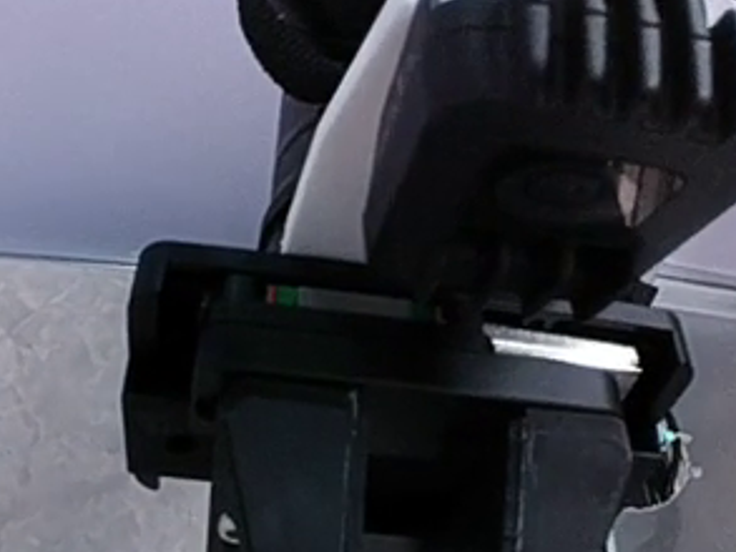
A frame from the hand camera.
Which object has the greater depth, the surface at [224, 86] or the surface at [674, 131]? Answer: the surface at [224, 86]
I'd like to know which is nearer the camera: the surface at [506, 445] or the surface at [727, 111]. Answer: the surface at [727, 111]
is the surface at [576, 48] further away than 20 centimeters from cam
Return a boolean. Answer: false
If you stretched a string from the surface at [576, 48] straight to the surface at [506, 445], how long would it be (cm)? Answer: 7.4 centimeters
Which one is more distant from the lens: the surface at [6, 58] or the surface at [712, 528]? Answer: the surface at [6, 58]
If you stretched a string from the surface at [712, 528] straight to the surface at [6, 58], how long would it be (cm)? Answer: 57.6 centimeters
